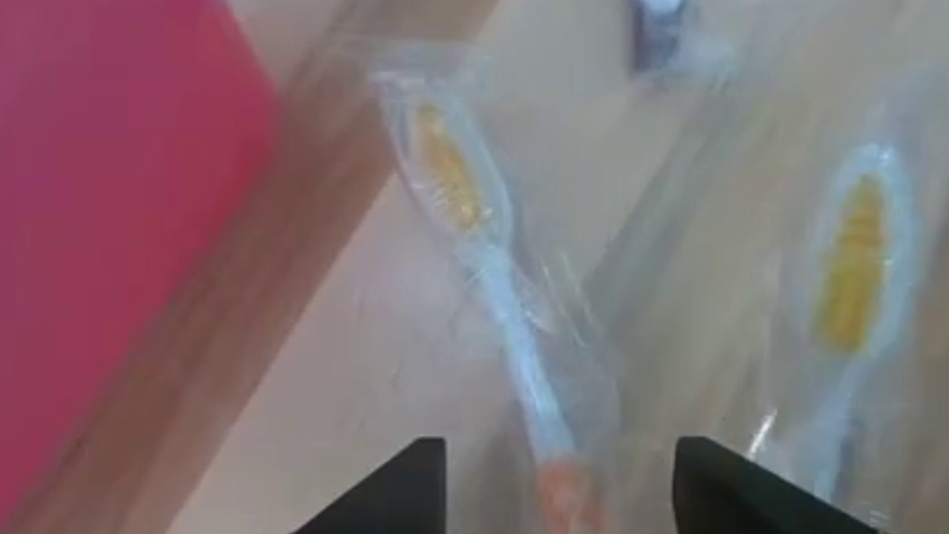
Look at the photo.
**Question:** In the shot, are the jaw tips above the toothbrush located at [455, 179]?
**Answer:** No.

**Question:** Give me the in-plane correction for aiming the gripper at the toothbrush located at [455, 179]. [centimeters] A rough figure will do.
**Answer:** Left: 2cm, up: 3cm.

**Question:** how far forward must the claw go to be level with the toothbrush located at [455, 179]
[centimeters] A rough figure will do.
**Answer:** 5cm.

